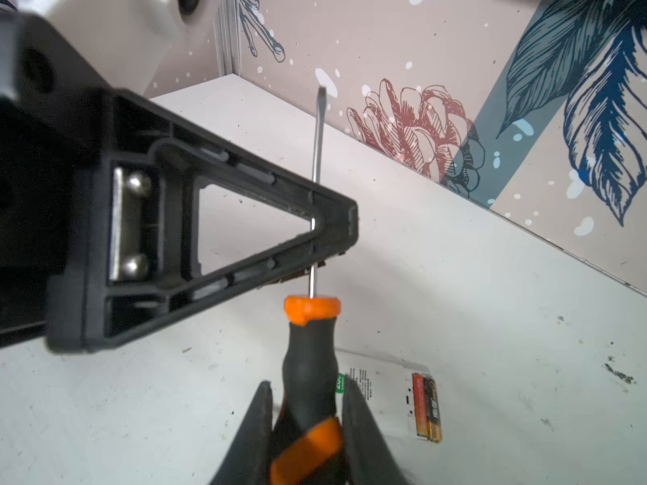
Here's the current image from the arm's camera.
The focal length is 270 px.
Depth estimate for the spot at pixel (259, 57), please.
The scene depth at the spot at pixel (259, 57) is 60.4 centimetres.
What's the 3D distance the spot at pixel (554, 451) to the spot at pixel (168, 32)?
The vector from the spot at pixel (554, 451) to the spot at pixel (168, 32) has a length of 38.2 centimetres.
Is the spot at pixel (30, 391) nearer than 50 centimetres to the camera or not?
yes
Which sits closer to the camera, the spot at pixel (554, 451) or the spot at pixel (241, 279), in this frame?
Checking the spot at pixel (554, 451) against the spot at pixel (241, 279), the one with less depth is the spot at pixel (241, 279).
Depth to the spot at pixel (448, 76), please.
Looking through the camera, the spot at pixel (448, 76) is about 42.0 centimetres away.
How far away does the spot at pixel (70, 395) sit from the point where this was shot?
In this image, the depth of the spot at pixel (70, 395) is roughly 21.0 centimetres.
